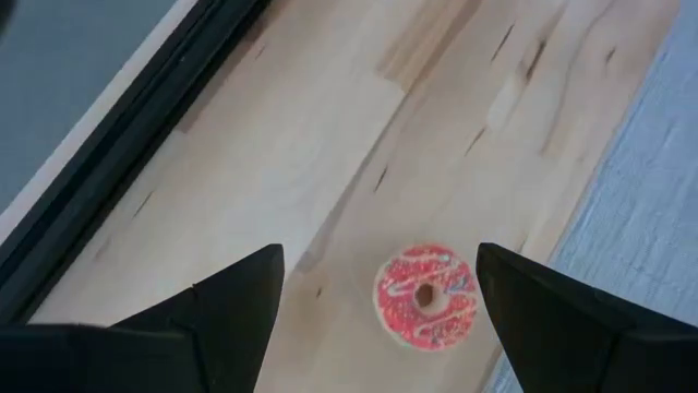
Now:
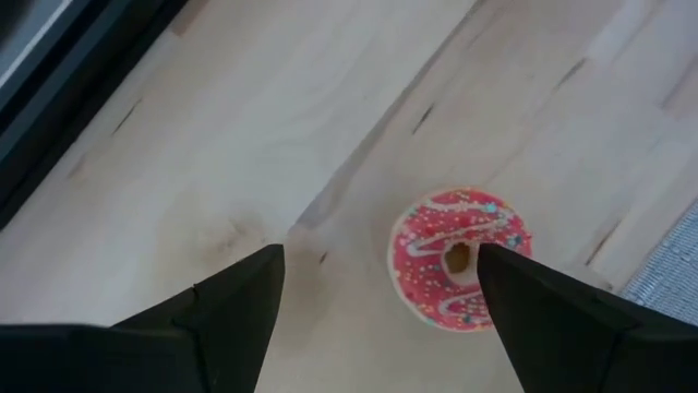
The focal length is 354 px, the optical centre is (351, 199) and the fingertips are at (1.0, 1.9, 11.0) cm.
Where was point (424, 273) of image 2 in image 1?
[401, 308]
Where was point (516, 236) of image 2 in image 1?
[464, 277]
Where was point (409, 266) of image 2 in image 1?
[390, 304]
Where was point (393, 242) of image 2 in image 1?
[377, 286]
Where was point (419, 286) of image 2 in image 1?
[398, 318]
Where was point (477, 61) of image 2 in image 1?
[412, 136]
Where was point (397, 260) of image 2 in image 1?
[381, 299]
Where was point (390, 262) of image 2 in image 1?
[376, 301]
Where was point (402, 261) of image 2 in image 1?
[385, 300]
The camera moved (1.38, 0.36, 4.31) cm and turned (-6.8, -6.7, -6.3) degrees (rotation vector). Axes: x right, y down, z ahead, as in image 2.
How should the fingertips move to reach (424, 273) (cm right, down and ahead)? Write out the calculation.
In image 1: (401, 308)
Lens distortion: small
Corrected for the turn = (401, 308) rotated by (6.8, 6.7, 6.3) degrees = (432, 272)
Disparity in x = 432 − 424 = 8 px, too small to triangulate
Depth ≈ 12.8 cm
Right of the camera = (x − centre x) × depth ÷ focal length = (424 − 351) × 12.8 ÷ 354 = 2.6 cm
Down from the camera = (y − centre y) × depth ÷ focal length = (273 − 199) × 12.8 ÷ 354 = 2.7 cm
Offset = (right, down, depth) − fingertips = (2.6, 2.7, 12.8) − (1.0, 1.9, 11.0) = (1.6, 0.8, 1.8) cm
Is that point where the fingertips would close? maybe
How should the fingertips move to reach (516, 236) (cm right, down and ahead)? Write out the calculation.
In image 1: (464, 277)
Lens distortion: too large to triangulate
Depth ≈ 12.7 cm
Right of the camera = (x − centre x) × depth ÷ focal length = (516 − 351) × 12.7 ÷ 354 = 5.9 cm
Down from the camera = (y − centre y) × depth ÷ focal length = (236 − 199) × 12.7 ÷ 354 = 1.3 cm
Offset = (right, down, depth) − fingertips = (5.9, 1.3, 12.7) − (1.0, 1.9, 11.0) = (4.9, -0.6, 1.7) cm
Is that point where the fingertips would close? no
